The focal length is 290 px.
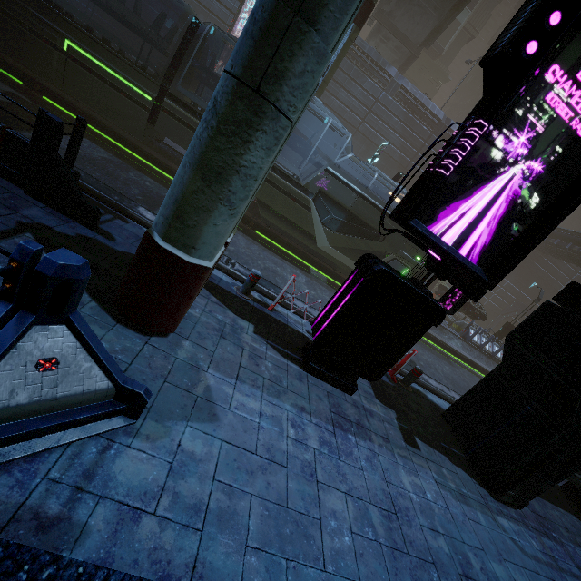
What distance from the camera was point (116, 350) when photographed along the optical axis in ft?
10.7

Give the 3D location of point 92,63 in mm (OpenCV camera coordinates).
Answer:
(-7212, -8268, 10562)

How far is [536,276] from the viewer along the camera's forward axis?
33406 millimetres

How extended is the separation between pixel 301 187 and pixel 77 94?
927 cm

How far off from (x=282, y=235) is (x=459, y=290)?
10564 mm

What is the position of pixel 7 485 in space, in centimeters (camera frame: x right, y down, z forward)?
(-190, 131, 195)

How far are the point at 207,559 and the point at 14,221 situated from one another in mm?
4655

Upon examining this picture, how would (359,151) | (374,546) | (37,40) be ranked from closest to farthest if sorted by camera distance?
(374,546)
(37,40)
(359,151)

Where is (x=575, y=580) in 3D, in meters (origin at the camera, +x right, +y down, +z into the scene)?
(4.72, 4.81, 4.82)

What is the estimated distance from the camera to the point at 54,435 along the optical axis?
2.28 meters

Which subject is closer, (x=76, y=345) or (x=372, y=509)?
(x=76, y=345)

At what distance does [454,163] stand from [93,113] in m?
14.7

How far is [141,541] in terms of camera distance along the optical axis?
211cm

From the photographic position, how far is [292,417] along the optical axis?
13.3ft

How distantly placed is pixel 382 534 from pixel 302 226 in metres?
11.4

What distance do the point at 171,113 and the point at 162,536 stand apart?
514 inches

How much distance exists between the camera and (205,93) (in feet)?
84.1

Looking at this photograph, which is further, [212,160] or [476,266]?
[476,266]

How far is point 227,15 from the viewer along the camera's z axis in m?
23.5

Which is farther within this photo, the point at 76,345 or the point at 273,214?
the point at 273,214

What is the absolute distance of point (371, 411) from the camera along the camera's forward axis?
17.6 feet

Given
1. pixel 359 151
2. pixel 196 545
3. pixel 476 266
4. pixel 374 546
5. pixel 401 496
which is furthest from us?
pixel 359 151

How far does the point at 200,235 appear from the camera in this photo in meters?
3.16
